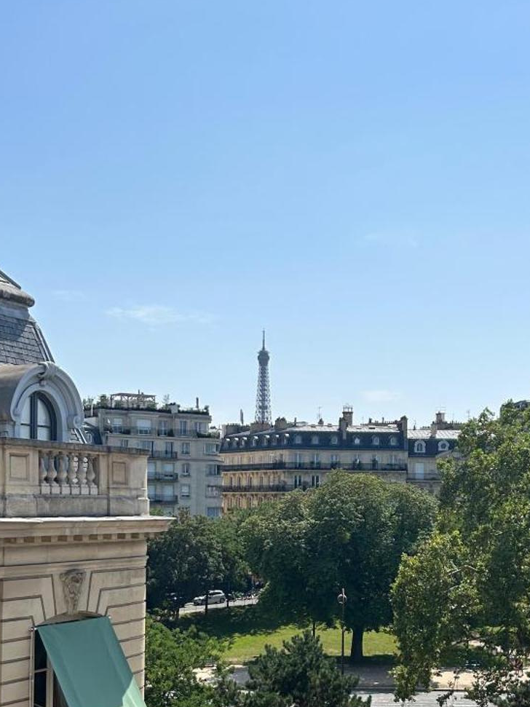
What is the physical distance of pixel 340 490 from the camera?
6795cm

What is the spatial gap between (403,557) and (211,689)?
10.2 metres

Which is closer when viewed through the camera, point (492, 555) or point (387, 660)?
point (492, 555)

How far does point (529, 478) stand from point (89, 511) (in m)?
24.0

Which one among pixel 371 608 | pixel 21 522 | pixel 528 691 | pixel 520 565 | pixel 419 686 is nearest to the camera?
pixel 21 522

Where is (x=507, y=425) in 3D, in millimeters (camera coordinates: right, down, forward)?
(10686, 3189, 44317)

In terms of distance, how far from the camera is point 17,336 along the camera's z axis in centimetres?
2030

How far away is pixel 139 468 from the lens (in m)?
18.3

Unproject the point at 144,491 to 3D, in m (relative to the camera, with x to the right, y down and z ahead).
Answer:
(-2.21, 2.53, 18.56)

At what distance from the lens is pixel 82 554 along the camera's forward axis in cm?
1667

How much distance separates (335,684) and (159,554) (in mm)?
48726

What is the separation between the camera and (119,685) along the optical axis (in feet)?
54.6

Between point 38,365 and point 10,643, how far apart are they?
523cm

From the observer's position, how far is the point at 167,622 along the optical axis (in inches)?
2841

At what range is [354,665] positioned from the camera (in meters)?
64.8

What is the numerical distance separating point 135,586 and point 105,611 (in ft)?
2.77

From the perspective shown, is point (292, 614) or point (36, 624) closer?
point (36, 624)

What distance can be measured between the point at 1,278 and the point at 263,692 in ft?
51.8

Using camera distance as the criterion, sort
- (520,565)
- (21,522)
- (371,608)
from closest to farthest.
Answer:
(21,522), (520,565), (371,608)

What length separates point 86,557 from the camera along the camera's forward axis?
659 inches

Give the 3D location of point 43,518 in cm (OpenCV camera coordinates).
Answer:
(-343, 257, 1572)

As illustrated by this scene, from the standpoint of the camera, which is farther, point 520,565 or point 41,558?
point 520,565

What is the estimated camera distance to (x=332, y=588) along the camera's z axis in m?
64.3
